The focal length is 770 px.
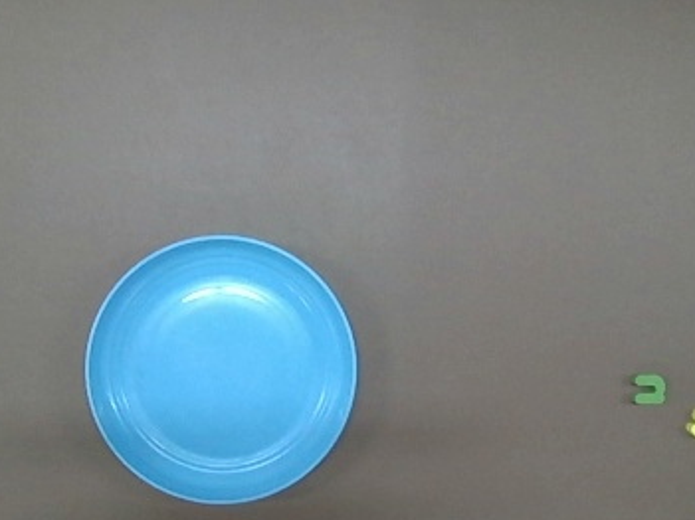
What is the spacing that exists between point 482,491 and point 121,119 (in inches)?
15.63

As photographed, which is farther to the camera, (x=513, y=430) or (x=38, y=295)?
(x=513, y=430)

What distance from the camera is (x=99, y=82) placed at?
0.57 meters

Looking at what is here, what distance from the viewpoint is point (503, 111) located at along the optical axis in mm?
602

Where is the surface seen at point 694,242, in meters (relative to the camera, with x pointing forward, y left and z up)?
(0.620, -0.270, 0.013)

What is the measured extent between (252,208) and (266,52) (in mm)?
118

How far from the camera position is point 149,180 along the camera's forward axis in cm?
57.1

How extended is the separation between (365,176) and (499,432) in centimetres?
22.4

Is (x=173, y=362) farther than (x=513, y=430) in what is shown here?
No

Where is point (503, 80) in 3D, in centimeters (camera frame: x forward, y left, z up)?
(60.3, -11.9, 13.8)

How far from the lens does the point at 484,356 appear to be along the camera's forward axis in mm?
600

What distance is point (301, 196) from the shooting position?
23.00 inches

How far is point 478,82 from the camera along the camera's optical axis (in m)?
0.60

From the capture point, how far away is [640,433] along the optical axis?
61.4cm

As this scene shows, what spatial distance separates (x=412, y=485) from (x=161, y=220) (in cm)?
28.1

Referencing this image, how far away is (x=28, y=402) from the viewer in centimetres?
55.9

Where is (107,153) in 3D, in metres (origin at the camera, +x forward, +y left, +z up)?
(0.567, 0.180, 0.080)

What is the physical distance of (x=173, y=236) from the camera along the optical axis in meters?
0.57

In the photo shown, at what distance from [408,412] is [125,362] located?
0.22 meters

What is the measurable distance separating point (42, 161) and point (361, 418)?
0.31 m
